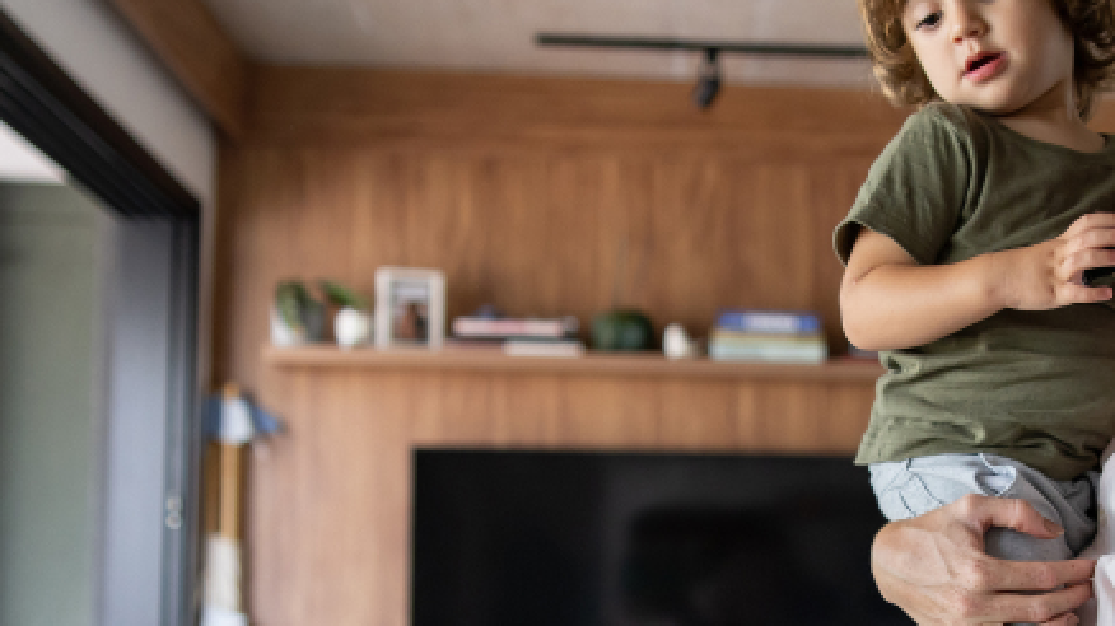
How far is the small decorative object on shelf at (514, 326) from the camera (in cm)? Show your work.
Endpoints: (449, 323), (580, 329)
Actual size ≈ 35.4 cm
Apparent size = √((580 − 449)² + (329 − 323)²) = 131 px
Focal length ≈ 1810 px
Distance = focal length × actual size ÷ apparent size = 1810 × 35.4 ÷ 131 = 489.1 cm
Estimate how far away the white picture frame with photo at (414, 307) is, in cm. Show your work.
Endpoints: (411, 267), (411, 348)
Actual size ≈ 22.1 cm
Apparent size = 348 − 267 = 81 px
Distance = focal length × actual size ÷ apparent size = 1810 × 22.1 ÷ 81 = 493.8 cm
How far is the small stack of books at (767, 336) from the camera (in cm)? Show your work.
Endpoints: (707, 337), (827, 342)
Actual size ≈ 33.0 cm
Apparent size = √((827 − 707)² + (342 − 337)²) = 120 px
Distance = focal length × actual size ÷ apparent size = 1810 × 33.0 ÷ 120 = 497.8 cm
